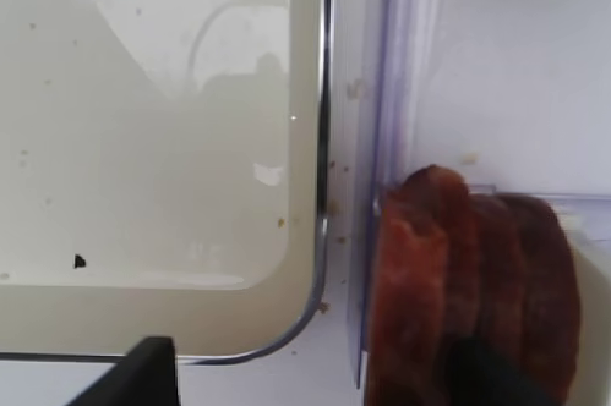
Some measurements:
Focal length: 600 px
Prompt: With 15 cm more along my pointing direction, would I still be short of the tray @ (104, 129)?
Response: no

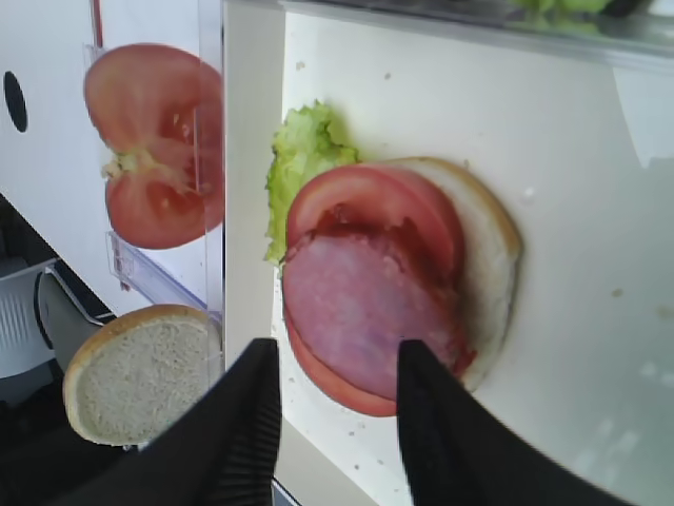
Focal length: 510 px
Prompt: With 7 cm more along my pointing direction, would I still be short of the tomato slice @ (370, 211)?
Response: no

